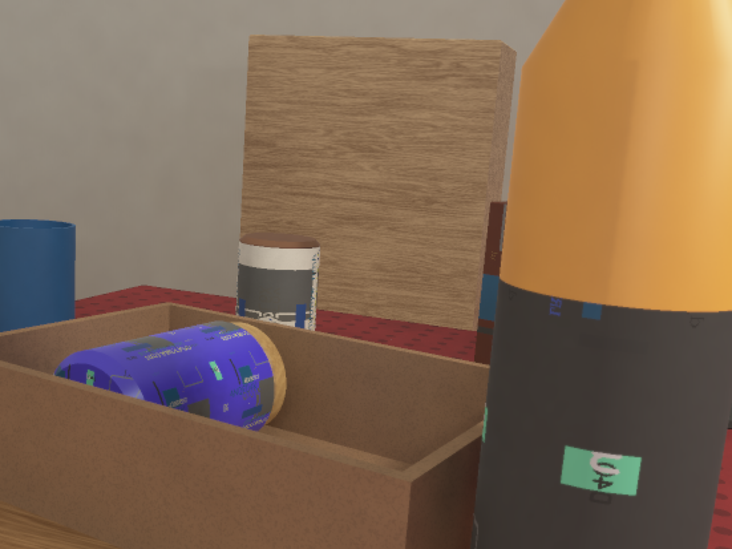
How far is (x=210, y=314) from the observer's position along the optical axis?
619 mm

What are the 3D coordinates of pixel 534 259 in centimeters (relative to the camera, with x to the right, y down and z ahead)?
(5.8, -0.5, 30.5)

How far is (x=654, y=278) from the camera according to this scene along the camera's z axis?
11.24 inches

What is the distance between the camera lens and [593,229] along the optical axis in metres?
0.289

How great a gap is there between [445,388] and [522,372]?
0.227 m

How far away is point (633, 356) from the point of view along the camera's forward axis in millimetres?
289

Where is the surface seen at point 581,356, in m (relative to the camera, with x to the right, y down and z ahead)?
(0.072, 0.028, 0.295)

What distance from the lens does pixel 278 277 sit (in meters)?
0.679

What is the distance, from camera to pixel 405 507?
0.334 m

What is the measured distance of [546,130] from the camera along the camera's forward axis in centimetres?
30.0

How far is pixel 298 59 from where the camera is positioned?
2409 mm

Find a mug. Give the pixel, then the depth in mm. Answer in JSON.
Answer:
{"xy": [25, 273], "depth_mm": 794}
